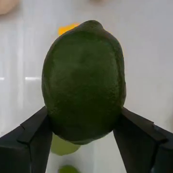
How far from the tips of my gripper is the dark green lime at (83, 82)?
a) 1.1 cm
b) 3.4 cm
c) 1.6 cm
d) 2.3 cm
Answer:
b) 3.4 cm
